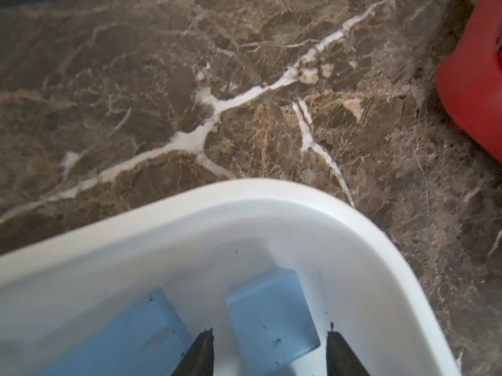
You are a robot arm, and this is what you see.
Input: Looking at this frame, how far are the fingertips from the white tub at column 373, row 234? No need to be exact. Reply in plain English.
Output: That's about 6 cm.
